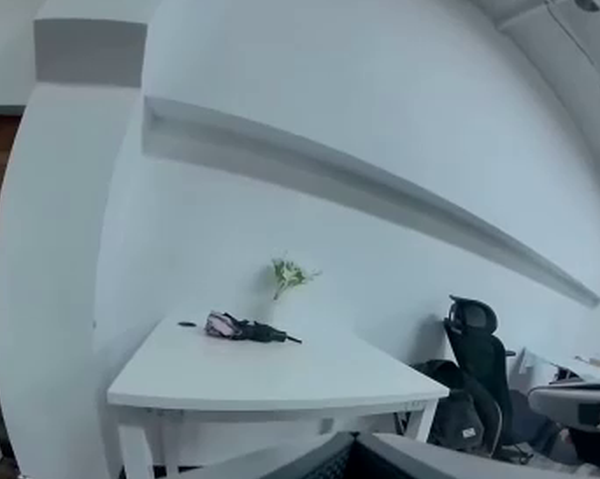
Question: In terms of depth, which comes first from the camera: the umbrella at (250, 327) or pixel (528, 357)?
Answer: The umbrella at (250, 327).

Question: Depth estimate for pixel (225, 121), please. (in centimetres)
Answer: 95.2 centimetres.

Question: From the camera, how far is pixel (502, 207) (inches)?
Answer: 51.3 inches.

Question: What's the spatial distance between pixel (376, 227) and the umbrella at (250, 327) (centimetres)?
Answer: 72.8 centimetres.

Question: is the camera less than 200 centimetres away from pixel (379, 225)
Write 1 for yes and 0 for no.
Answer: 1

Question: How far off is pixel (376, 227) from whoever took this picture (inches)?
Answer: 47.4 inches.

